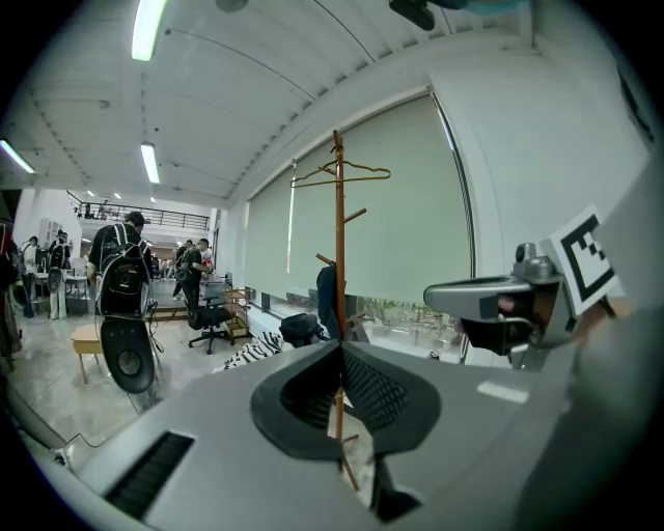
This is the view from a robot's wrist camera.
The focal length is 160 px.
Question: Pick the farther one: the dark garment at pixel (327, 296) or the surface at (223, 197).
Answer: the surface at (223, 197)

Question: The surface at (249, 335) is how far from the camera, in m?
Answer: about 2.264 m

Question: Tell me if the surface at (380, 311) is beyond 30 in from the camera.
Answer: yes

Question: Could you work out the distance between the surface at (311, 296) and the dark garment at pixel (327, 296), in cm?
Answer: about 150.8 cm

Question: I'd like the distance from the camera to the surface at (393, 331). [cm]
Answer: about 128.4 cm

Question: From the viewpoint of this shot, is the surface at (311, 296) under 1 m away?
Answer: no

